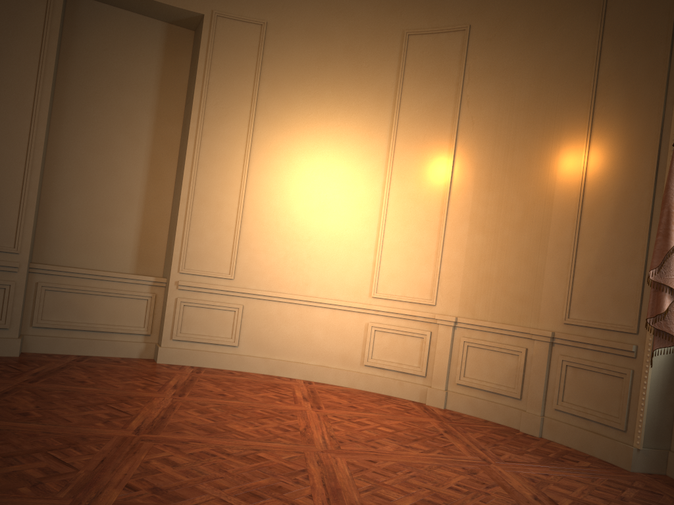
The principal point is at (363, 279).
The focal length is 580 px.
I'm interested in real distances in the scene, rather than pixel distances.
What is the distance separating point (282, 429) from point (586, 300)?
259 centimetres

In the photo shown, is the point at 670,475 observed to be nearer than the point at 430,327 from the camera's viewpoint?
Yes

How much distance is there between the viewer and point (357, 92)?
20.5 ft

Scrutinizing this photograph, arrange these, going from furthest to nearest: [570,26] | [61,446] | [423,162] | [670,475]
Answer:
[423,162] > [570,26] > [670,475] > [61,446]

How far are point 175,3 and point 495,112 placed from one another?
3516 millimetres

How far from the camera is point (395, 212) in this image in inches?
238

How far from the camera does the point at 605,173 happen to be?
4.68 metres

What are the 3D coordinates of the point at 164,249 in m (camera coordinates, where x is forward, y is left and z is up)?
(6.63, 2.26, 0.34)

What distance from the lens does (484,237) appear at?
18.1 feet

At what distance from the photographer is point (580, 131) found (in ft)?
16.1

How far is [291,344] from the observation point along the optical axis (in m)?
6.27

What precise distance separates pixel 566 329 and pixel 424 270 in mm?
1576

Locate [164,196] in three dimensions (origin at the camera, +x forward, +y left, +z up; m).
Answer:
(6.60, 2.26, 0.94)

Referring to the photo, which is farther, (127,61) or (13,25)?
(127,61)

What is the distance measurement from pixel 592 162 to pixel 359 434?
289 centimetres

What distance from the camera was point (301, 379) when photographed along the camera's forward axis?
6.21 metres

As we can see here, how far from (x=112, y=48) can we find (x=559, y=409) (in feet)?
19.0

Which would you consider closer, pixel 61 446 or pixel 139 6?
pixel 61 446

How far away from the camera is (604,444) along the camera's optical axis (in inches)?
171

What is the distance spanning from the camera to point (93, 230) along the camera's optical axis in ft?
20.6

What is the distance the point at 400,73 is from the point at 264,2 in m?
1.70

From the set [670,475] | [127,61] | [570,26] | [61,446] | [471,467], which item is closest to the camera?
[61,446]

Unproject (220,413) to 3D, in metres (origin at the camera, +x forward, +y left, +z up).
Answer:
(4.32, 1.06, -0.99)
